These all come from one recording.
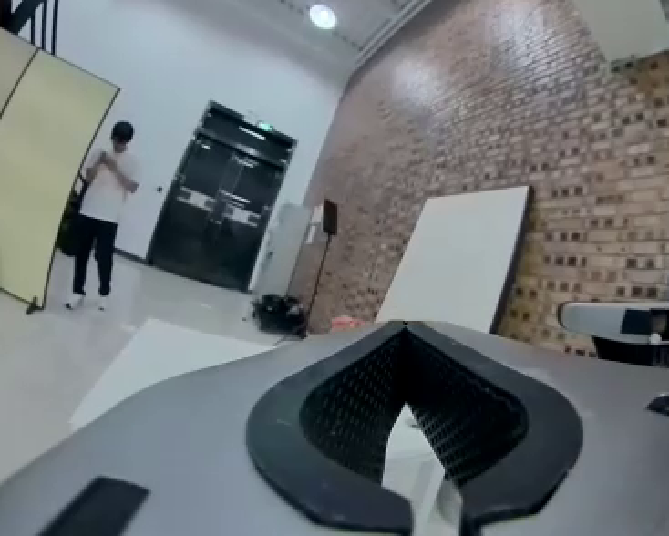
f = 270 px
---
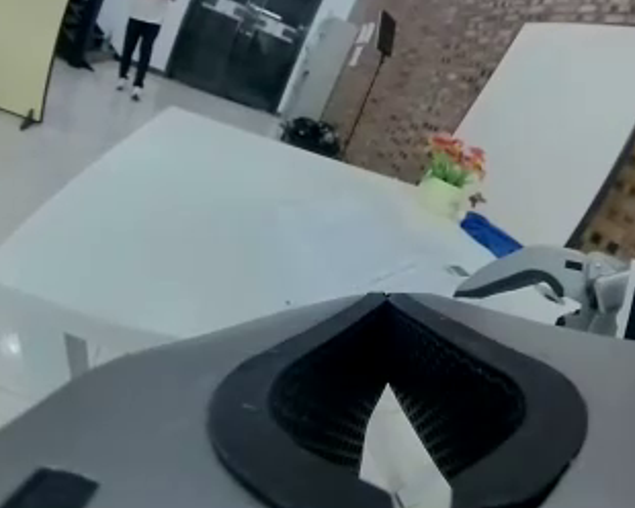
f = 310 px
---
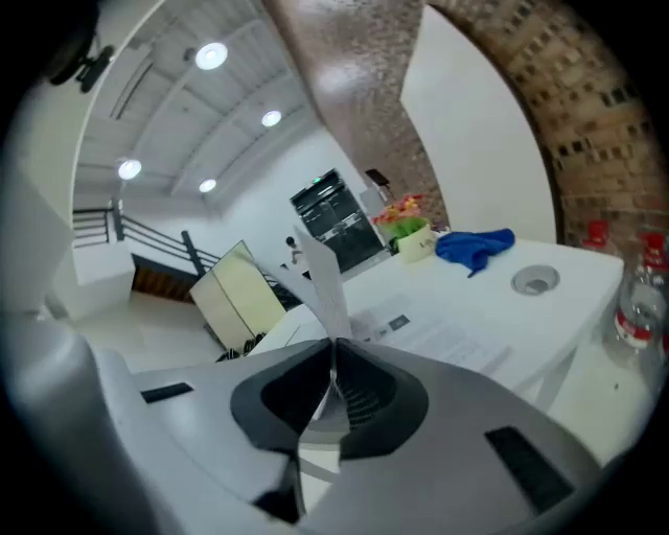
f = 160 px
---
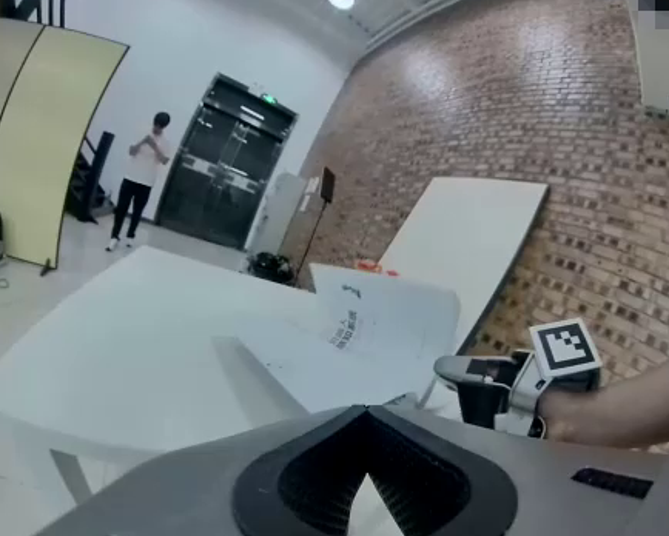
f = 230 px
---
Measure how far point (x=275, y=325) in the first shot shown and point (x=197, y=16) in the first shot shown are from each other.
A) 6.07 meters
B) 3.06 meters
A
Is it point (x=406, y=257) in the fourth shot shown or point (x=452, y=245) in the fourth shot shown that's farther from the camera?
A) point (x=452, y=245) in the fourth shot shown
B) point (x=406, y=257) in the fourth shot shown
B
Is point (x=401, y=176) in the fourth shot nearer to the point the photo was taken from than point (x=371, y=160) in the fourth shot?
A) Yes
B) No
A
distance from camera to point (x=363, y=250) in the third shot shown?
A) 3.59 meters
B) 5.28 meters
B
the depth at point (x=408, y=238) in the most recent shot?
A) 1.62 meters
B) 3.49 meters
A
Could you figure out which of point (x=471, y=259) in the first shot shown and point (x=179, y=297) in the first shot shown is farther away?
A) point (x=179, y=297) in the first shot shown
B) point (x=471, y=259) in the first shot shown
A
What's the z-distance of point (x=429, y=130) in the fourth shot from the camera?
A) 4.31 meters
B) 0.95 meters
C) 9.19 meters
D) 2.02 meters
D
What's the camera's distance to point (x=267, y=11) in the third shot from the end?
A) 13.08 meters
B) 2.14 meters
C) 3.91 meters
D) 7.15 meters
C
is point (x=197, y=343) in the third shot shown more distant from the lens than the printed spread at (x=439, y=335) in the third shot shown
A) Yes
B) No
A
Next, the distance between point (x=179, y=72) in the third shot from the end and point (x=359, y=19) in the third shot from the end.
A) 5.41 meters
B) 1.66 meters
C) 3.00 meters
C
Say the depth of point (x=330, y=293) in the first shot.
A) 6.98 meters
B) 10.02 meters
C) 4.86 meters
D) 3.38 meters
D
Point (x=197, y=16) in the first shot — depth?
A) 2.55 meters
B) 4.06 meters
B
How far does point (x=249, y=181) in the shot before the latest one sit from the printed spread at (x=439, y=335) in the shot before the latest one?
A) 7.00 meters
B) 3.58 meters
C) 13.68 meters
A
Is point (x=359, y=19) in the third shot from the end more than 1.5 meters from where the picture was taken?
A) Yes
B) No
A
